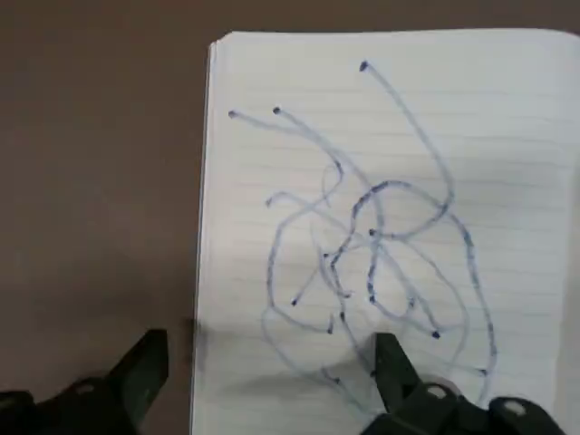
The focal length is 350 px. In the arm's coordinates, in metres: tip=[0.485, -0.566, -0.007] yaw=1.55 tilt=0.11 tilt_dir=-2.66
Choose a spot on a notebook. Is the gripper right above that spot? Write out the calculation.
Notebook: pixel (390, 190)
Where the gripper would land: (273, 336)
Gap right in the picture ≈ 0.049 m
Gap up in the picture ≈ 0.063 m
Picture right, in the arm's axes = (cos(yaw), sin(yaw)) = (cos(1.55), sin(1.55)) = (0.021, 1.000)
Picture up, in the arm's axes = (-sin(yaw), cos(yaw)) = (-1.000, 0.021)
Move = gap right × picture right + gap up × picture up = 0.049 × (0.021, 1.000) + 0.063 × (-1.000, 0.021) = (-0.062, 0.050) m
Target = tip + move = (0.485, -0.566) + (-0.062, 0.050) = (0.423, -0.516) m
Distance to move = √((-0.062)² + 0.050²) = 0.080 m
Lined up (within 0.02 m)? 0.080 ≥ 0.02, so no
